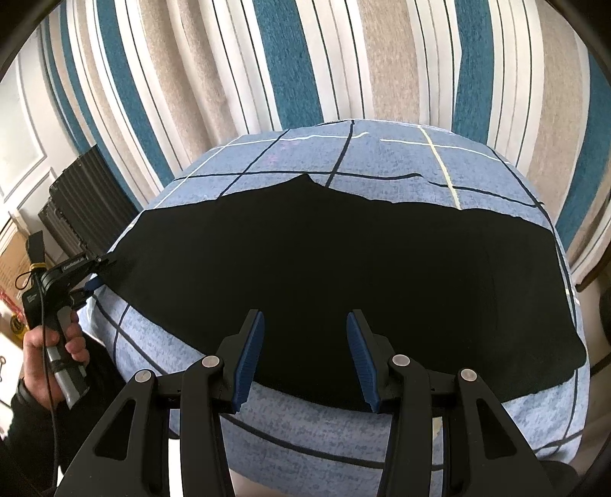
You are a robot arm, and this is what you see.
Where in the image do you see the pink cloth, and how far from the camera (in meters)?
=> not in frame
